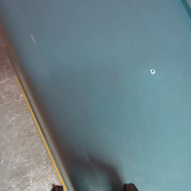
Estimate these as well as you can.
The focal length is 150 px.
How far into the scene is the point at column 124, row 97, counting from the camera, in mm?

114 millimetres, roughly.

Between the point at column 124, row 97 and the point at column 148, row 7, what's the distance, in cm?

~9.3 centimetres

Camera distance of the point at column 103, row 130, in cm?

Around 10.0 centimetres.

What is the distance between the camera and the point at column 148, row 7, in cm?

Close to 15.1 centimetres.

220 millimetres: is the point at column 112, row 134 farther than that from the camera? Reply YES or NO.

NO

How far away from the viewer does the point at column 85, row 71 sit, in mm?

Somewhere near 108 millimetres.

